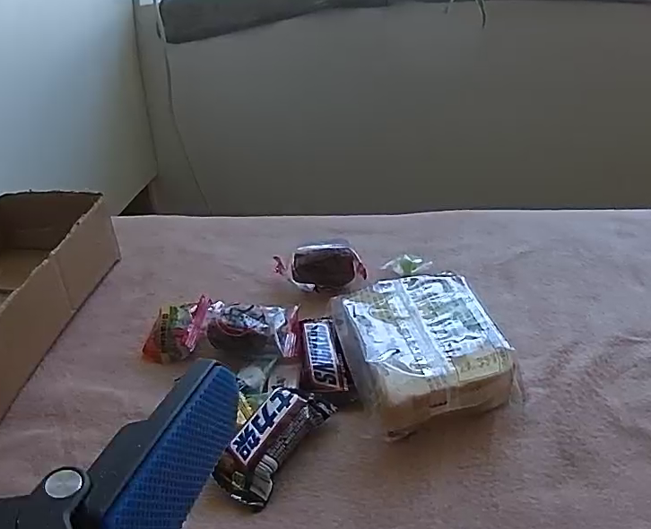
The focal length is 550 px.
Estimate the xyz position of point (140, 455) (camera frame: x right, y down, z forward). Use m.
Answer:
(-0.032, 0.032, 0.085)

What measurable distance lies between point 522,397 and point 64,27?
752mm

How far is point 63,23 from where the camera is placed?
0.682 m

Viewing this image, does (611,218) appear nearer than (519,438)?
No

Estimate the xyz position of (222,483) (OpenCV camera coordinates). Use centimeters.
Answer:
(-6.0, 11.7, 27.8)

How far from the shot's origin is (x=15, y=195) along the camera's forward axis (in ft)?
1.667

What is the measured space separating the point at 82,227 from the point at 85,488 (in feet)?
1.317

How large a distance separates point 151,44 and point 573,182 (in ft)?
2.563

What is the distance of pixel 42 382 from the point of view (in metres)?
0.363

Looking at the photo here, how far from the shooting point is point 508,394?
0.995 feet

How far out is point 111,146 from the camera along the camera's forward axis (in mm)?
859

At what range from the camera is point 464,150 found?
0.878m

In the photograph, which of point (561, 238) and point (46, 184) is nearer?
point (561, 238)

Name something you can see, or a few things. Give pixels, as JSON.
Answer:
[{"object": "large clear-wrapped pack", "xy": [426, 352]}]

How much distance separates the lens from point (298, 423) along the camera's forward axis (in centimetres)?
29.7

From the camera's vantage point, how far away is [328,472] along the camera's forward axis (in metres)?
0.285

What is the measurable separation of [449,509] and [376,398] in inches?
2.89

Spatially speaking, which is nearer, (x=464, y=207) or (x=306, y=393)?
(x=306, y=393)
